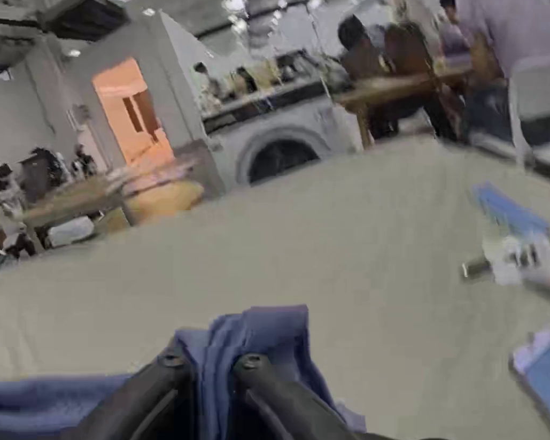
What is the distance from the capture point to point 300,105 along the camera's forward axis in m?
1.260

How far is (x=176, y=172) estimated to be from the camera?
4598mm

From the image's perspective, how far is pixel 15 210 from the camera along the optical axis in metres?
1.187

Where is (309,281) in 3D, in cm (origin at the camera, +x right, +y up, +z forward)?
(6.1, -10.4, 51.7)

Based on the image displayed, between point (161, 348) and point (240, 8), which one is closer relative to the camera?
point (161, 348)

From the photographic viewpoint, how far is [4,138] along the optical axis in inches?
142.96

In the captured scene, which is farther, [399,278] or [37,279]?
[37,279]

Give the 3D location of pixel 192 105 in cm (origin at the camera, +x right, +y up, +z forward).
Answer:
(-160.1, 232.7, 569.8)

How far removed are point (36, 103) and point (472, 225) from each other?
22.465 ft

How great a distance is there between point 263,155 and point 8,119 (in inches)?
213.30

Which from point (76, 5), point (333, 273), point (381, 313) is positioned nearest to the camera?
point (381, 313)

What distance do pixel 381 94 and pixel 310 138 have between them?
383 mm

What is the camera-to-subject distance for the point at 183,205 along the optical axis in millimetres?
1669

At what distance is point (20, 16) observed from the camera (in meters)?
2.680

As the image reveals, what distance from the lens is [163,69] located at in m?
5.286

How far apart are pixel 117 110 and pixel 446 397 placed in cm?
669.9

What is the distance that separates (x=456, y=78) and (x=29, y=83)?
677.4cm

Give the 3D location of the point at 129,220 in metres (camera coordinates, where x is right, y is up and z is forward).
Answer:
(-0.711, -0.006, 1.374)

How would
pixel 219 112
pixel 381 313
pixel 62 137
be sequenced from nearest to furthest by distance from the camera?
pixel 381 313
pixel 219 112
pixel 62 137

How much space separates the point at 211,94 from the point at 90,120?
8.966ft

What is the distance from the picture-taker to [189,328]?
0.480 metres

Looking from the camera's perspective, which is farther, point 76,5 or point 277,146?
point 76,5

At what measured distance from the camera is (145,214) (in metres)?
1.670
